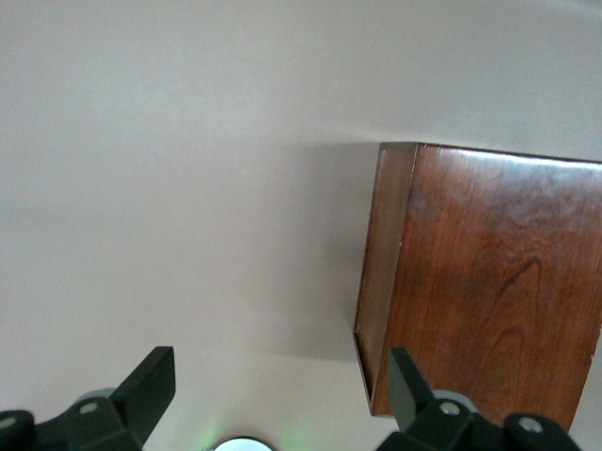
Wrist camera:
- How far into the scene is the box seen at column 480, row 292, counting from the camera? Tell me briefly.
- 42.2 centimeters, roughly.
- In the actual world, the point at column 360, row 346 is how far from the box seen at column 480, row 292? Tell me briefly.
- 23.7 centimeters or so.
- Find the distance between the point at column 78, row 44 and the camera. Tell me briefly.
- Estimated at 56.6 centimeters.
- Depth check: which is nearer the camera, the point at column 419, row 294 or the point at column 360, row 346? Tell me briefly.
- The point at column 419, row 294 is closer to the camera.
- Please determine how far apart the point at column 78, row 44 and the point at column 252, row 164 are. Tell me briefly.
- Somewhere around 32.7 centimeters.
